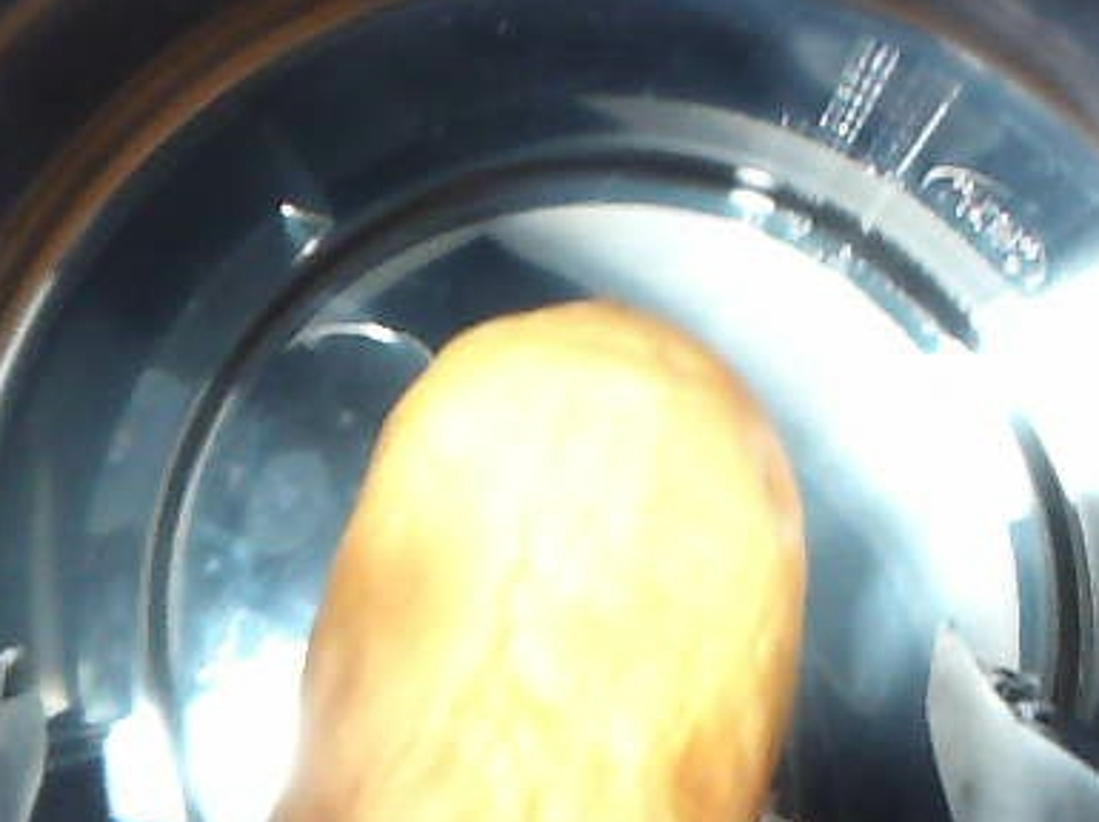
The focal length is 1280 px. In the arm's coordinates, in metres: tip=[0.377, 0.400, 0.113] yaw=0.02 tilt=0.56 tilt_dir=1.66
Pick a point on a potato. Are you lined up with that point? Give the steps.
Potato: pixel (552, 672)
Spot straight below the gripper: (496, 689)
Gap right in the image ≈ 0.006 m
Gap up in the image ≈ 0.002 m
Image right, in the arm's axes = (cos(yaw), sin(yaw)) = (cos(0.02), sin(0.02)) = (1.000, 0.020)
Image up, in the arm's axes = (-sin(yaw), cos(yaw)) = (-0.020, 1.000)
Move = gap right · image right + gap up · image up = 0.006 · (1.000, 0.020) + 0.002 · (-0.020, 1.000) = (0.006, 0.002) m
New position = tip + move = (0.377, 0.400) + (0.006, 0.002) = (0.383, 0.402) m
Distance to move = √(0.006² + 0.002²) = 0.006 m
Lined up (within 0.02 m)? 0.006 < 0.02, so yes
